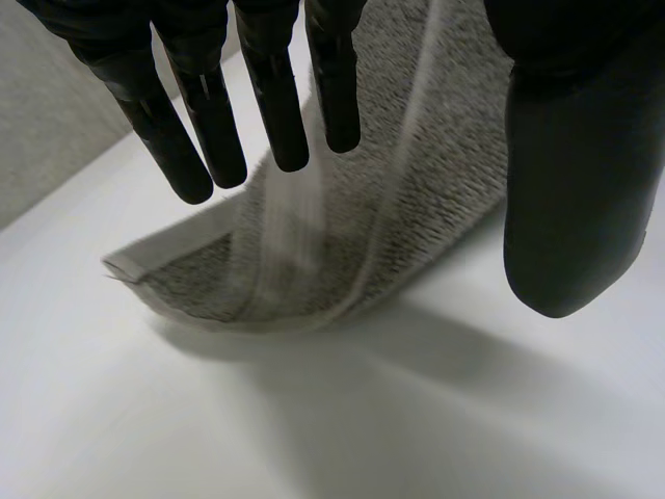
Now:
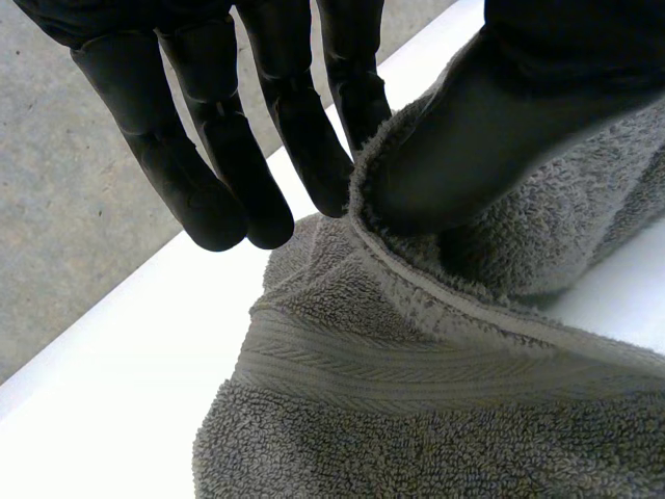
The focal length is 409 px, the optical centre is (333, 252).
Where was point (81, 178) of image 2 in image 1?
out of view
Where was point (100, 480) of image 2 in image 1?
out of view
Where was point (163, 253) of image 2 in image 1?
[31, 216]
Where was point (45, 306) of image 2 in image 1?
out of view
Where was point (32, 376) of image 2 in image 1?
out of view
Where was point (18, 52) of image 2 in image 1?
out of view
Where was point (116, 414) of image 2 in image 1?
out of view
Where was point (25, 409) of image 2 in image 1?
out of view
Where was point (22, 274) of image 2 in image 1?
out of view
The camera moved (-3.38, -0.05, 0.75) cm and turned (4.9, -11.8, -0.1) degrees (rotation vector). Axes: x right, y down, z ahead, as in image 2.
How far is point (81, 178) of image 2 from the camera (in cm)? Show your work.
In image 1: out of view, so can't triangulate
Estimated depth ≈ 59.4 cm
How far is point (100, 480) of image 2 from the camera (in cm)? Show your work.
In image 1: out of view, so can't triangulate
Estimated depth ≈ 35.0 cm
